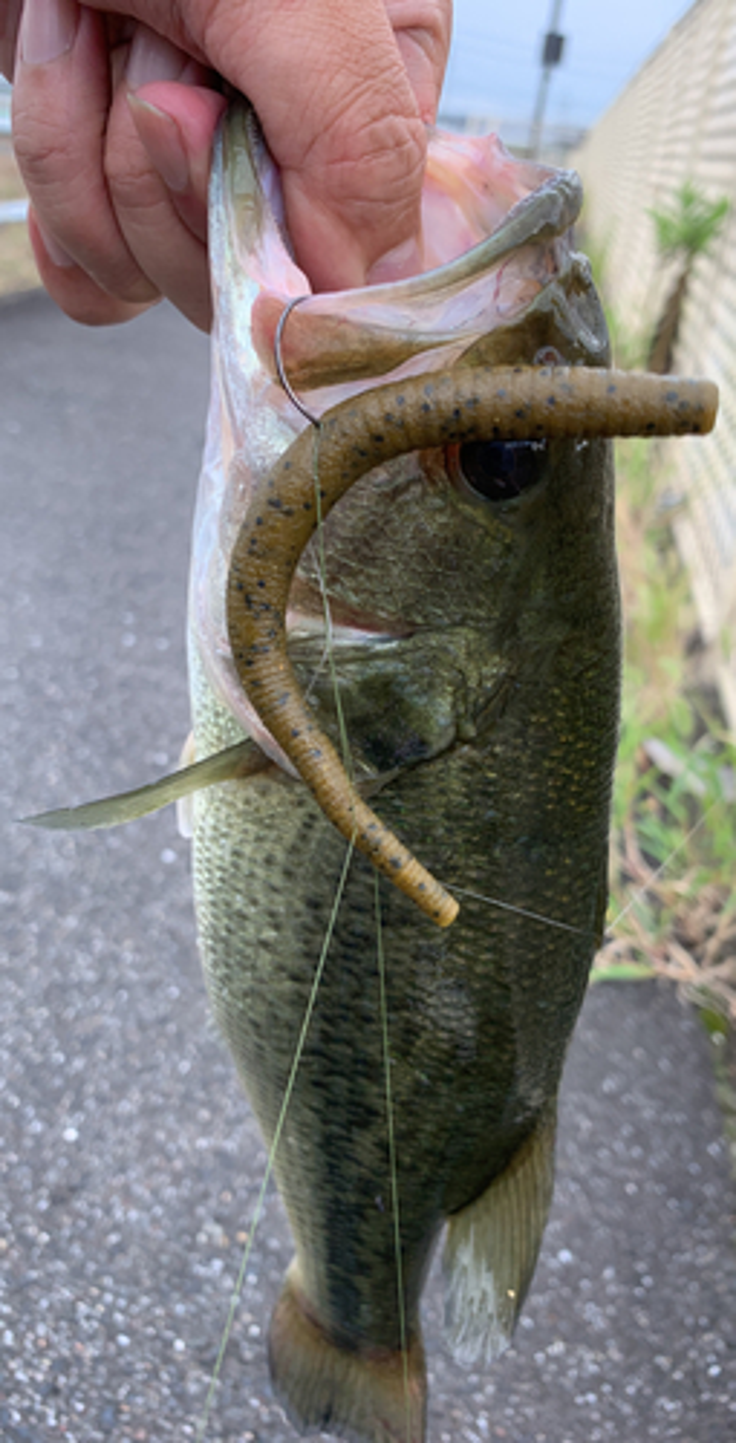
1. How far is the spot at pixel <451, 341> located from the soft plastic worm lure seen at <362, 454>?
3.8 centimetres
2. Taking depth into account, what's the distance between the spot at pixel <353, 598> and the spot at pixel <281, 18>?
9.4 centimetres
3. What's the z-distance of the spot at pixel <544, 284> from the camera?
24.5 centimetres
4. Can you tell if the soft plastic worm lure is more than 50 centimetres away from the camera?
no
5. From the camera, how far is the spot at pixel <451, 341>?
24.4 centimetres
6. I'd like the distance from the camera to the spot at pixel <281, 18>.
24.2 centimetres
7. Could you estimate how far the spot at pixel <353, 598> is from the camera?
27.1 centimetres
